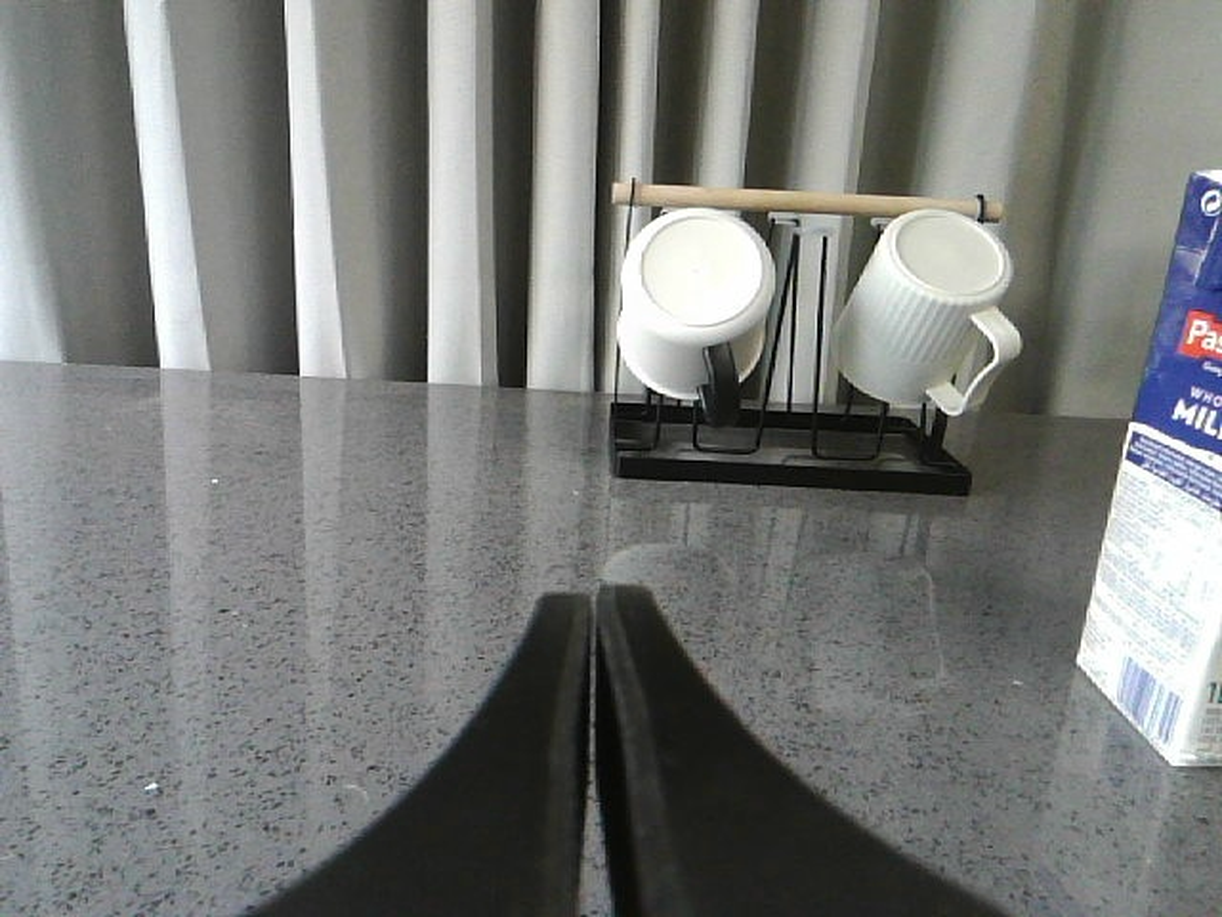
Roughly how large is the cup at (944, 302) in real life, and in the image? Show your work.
True span ≈ 11.4 cm
Endpoints: (892, 403), (984, 229)
Apparent span = √((984 - 892)² + (403 - 229)²) = 197 px
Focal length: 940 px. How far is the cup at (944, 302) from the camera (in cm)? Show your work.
Distance from the camera = focal length · true span / apparent span = 940 · 11.4 / 197 = 54.4 cm
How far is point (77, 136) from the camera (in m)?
0.76
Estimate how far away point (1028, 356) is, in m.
0.80
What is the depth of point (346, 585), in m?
0.43
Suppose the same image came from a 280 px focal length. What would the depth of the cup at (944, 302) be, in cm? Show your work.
Distance from the camera = focal length · true span / apparent span = 280 · 11.4 / 197 = 16.2 cm
